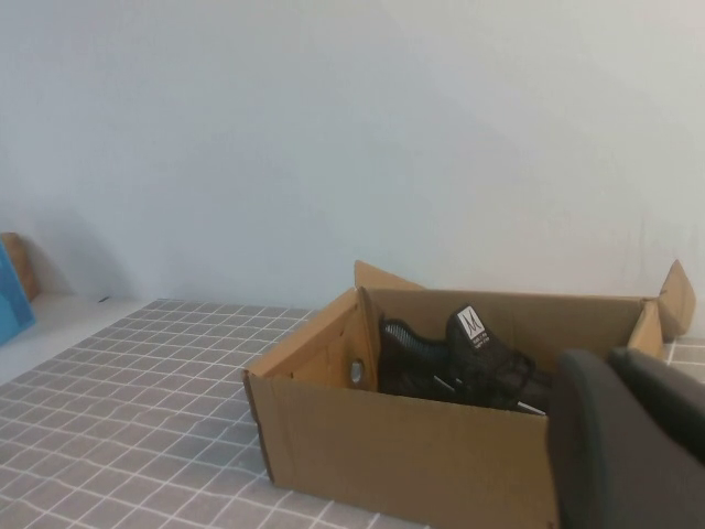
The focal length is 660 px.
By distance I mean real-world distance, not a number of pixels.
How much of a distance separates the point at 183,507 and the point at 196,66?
61.8cm

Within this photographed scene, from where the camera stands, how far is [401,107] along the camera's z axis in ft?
2.747

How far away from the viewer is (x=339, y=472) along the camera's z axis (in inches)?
23.37

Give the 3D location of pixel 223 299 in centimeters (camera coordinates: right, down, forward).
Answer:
(-20.6, 4.8, 114.1)

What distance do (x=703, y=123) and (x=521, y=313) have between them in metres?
0.271

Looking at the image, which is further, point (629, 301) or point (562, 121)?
point (562, 121)

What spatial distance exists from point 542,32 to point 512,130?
4.39 inches

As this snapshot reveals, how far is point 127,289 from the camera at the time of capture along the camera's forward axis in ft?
4.099

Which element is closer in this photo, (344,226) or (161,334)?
(344,226)

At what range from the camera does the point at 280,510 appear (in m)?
0.602

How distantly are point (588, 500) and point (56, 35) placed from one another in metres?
1.173

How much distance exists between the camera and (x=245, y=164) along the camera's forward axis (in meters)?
0.995

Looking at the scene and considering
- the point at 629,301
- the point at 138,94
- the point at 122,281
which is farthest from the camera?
the point at 122,281

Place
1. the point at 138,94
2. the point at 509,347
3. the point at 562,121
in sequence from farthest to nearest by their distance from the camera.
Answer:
1. the point at 138,94
2. the point at 562,121
3. the point at 509,347

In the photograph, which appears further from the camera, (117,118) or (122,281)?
(122,281)

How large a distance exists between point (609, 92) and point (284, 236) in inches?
19.78

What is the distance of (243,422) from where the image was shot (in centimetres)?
76.0

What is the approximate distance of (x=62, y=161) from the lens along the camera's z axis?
118.4 cm

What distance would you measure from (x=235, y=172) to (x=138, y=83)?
205 millimetres

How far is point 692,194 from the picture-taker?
721 mm

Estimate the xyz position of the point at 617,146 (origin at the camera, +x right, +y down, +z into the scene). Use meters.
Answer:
(0.302, -0.138, 0.735)

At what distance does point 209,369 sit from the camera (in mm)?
907

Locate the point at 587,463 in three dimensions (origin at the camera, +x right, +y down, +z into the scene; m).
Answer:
(0.031, 0.025, 0.086)
